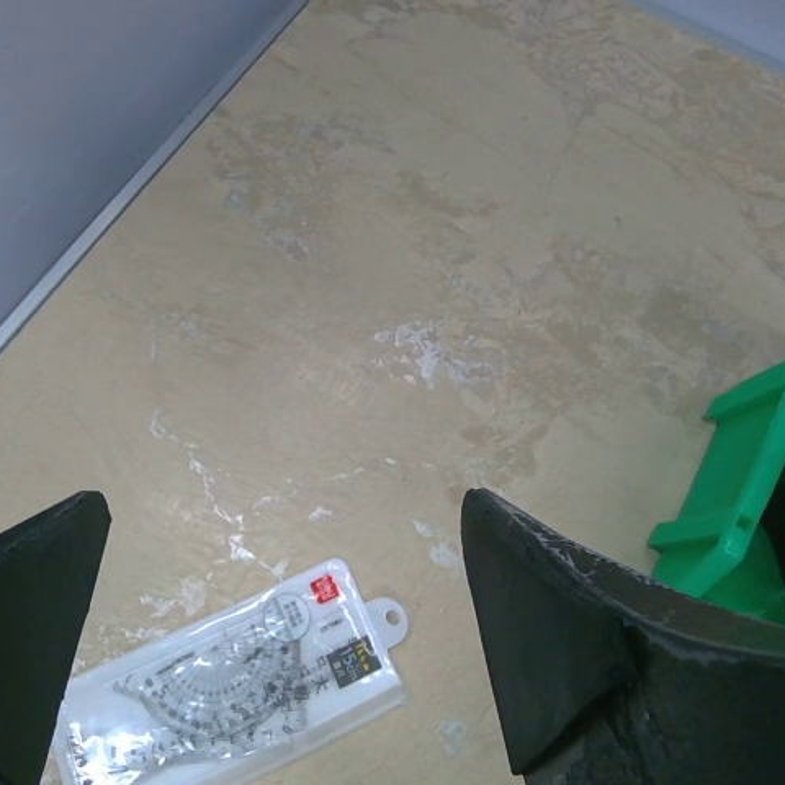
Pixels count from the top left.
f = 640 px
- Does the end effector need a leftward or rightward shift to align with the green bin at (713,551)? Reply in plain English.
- To bring the tool in line with the green bin at (713,551), nudge it right.
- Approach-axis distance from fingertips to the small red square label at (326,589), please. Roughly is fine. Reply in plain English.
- The small red square label at (326,589) lies ahead of the gripper tips, along the gripper axis, by 7 cm.
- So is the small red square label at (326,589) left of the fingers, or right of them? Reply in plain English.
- The side of the gripper that the small red square label at (326,589) is on is the right.
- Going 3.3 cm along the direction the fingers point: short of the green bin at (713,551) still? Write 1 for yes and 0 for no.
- 1
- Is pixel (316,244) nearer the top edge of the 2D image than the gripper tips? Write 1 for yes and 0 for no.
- 1.
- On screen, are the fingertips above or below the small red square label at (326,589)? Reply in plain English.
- The fingertips appear above the small red square label at (326,589) in the picture.
